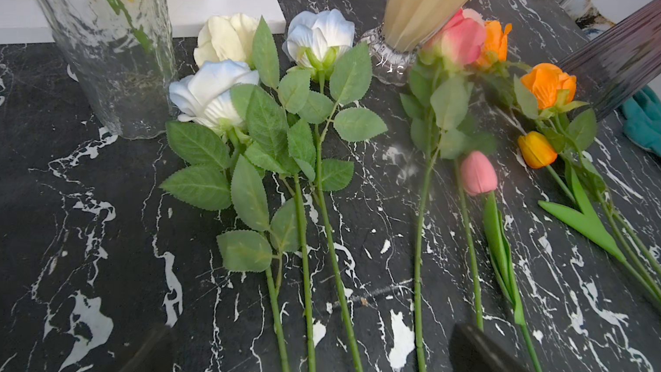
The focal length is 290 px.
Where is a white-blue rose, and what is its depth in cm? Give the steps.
Location: (319, 34)
Edge pixels: (293, 18), (340, 54)
Span in the image = √((340 − 293)² + (54 − 18)²) = 59 px
Actual span ≈ 6.4 cm
Distance from the camera = focal length × actual span / span in the image = 290 × 6.4 / 59 = 31.5 cm
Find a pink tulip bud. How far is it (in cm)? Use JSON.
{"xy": [479, 178], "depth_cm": 31.3}
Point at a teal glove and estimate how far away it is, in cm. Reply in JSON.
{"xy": [651, 129], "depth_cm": 46.3}
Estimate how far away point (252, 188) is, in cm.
24.8
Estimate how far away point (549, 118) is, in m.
0.39
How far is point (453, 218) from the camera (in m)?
0.32
